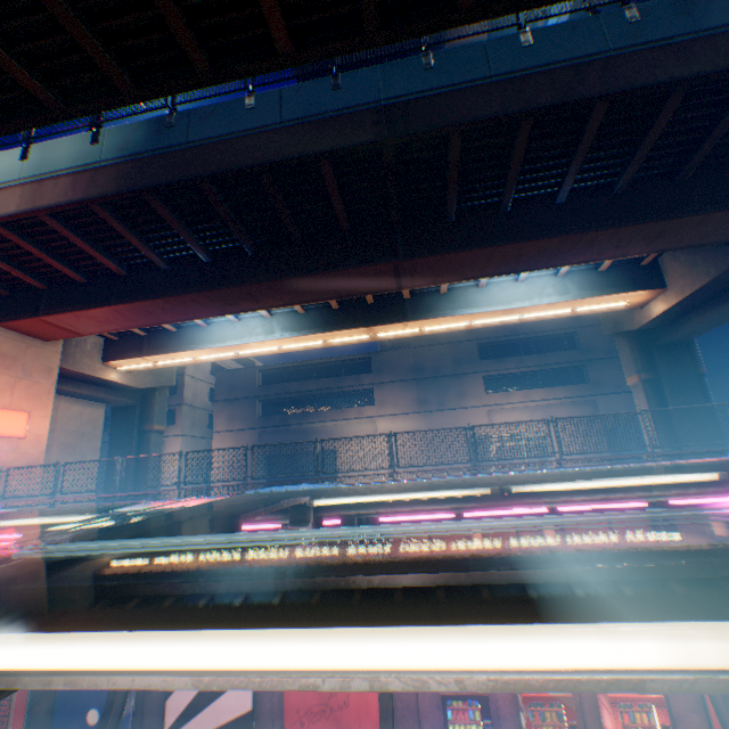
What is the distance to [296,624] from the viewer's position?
1086mm

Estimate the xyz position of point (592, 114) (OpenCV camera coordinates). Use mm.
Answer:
(5698, -6238, 9094)

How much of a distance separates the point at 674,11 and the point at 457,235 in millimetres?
6998

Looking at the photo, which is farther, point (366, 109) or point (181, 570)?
point (366, 109)

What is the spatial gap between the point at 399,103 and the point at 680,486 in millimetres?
10273

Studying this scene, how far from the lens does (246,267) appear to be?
1320 cm

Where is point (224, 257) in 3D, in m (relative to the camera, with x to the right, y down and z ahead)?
(-5.15, -3.93, 13.46)

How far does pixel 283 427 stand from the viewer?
33.7 m

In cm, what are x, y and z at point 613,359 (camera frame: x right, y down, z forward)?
(2085, -43, 3053)

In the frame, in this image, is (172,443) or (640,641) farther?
(172,443)

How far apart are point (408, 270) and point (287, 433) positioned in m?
24.7

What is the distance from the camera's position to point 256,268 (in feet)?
43.0

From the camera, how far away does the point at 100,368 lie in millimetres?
19500

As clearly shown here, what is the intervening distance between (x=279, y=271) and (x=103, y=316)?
7615 mm

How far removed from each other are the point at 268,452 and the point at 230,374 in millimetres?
8810

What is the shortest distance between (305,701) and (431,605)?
1235 centimetres

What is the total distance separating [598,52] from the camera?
29.3 ft

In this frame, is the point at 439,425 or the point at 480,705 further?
the point at 439,425

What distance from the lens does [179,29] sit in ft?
22.0

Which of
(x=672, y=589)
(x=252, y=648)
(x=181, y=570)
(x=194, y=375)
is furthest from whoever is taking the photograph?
(x=194, y=375)

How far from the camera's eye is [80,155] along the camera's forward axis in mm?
11055

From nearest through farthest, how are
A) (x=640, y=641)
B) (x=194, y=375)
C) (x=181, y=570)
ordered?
1. (x=640, y=641)
2. (x=181, y=570)
3. (x=194, y=375)

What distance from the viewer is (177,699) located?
1041 centimetres
